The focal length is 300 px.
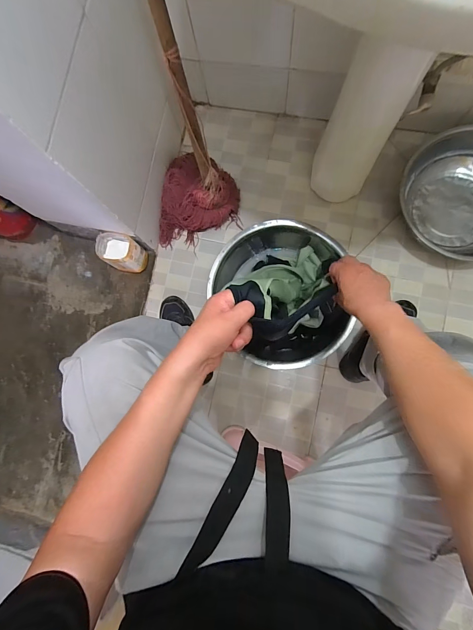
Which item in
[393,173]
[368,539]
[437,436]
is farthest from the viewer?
[393,173]

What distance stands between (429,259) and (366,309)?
1.921 ft

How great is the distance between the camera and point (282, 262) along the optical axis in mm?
868

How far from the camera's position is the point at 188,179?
86.2 cm

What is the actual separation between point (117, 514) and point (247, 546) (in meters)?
0.17

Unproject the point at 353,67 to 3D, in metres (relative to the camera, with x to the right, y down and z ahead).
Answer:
(0.235, -0.496, 0.602)

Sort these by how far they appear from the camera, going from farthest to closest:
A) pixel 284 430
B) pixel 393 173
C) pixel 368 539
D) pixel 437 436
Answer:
pixel 393 173 → pixel 284 430 → pixel 368 539 → pixel 437 436

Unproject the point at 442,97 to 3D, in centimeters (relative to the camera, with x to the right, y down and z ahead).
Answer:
(56.2, -59.4, 81.9)

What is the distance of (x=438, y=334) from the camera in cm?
50.7

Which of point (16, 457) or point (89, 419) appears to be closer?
point (89, 419)

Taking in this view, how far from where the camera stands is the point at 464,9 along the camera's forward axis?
0.22 metres

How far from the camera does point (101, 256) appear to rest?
2.744 feet

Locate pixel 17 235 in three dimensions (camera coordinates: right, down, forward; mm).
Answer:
(-683, -248, 929)

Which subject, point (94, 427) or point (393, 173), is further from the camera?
point (393, 173)

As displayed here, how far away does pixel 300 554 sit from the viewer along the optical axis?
1.144 feet

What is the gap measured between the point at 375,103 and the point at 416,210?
409mm

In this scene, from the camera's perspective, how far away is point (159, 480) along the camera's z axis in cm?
36.1

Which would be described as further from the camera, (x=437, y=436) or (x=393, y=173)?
(x=393, y=173)

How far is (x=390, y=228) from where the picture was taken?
0.90 m

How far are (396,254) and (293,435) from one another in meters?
0.60

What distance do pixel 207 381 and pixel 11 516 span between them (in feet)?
2.22

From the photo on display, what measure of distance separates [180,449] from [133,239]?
0.62 m

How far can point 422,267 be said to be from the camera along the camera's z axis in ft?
2.87
